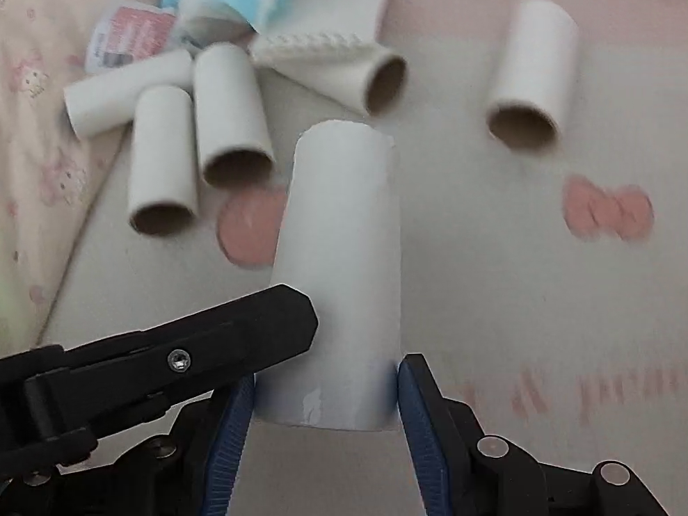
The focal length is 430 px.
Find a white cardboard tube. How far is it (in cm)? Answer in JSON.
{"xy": [339, 231], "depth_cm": 13.0}
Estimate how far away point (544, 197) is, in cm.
19.8
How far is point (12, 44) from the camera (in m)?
0.254
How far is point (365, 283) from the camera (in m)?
0.124
